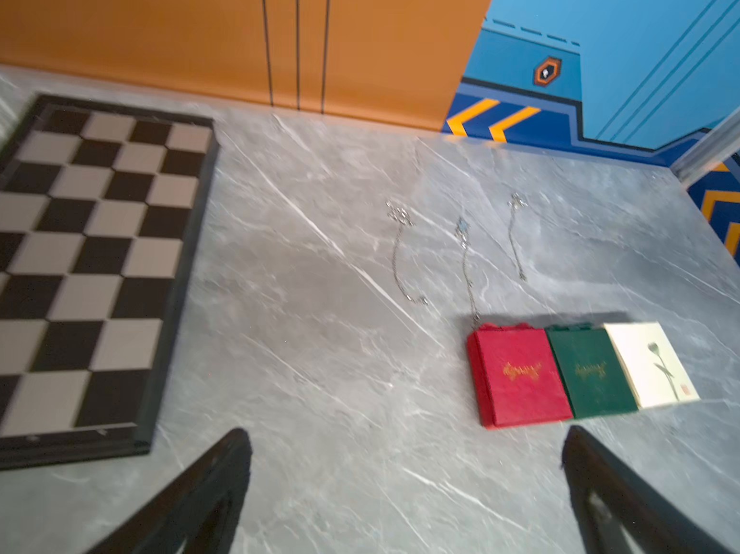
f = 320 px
Prompt: how far in front of the tool tip is the red gift box located at (x=516, y=374), along the approach
Answer in cm.
Response: Approximately 17.5 cm.

Prompt: how much to nudge the hand left or right for the red gift box located at (x=516, y=374)
Answer in cm.
Response: Right: 10.6 cm.

